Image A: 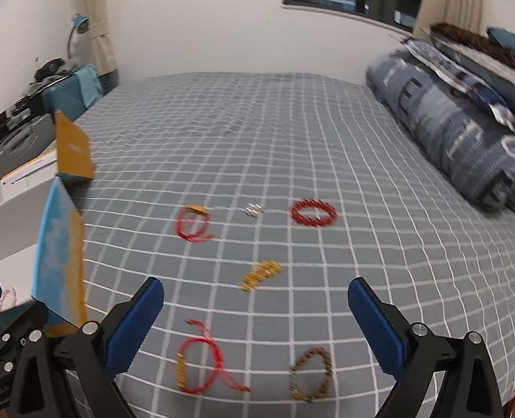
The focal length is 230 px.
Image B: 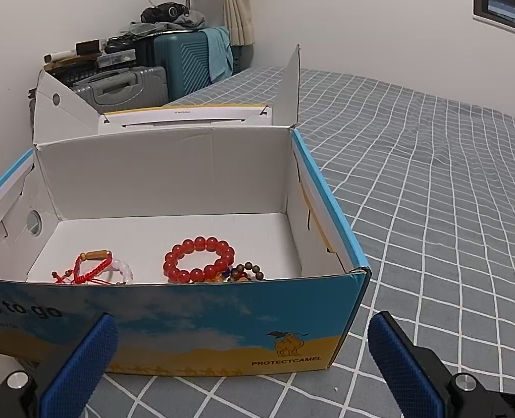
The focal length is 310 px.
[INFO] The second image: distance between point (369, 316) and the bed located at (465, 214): 12 in.
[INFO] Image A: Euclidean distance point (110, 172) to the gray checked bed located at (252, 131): 16 in.
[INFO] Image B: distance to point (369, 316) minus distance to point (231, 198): -5 in.
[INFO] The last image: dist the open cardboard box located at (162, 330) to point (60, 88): 17 in.
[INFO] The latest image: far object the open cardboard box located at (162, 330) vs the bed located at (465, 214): The bed.
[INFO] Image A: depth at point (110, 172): 19 in.
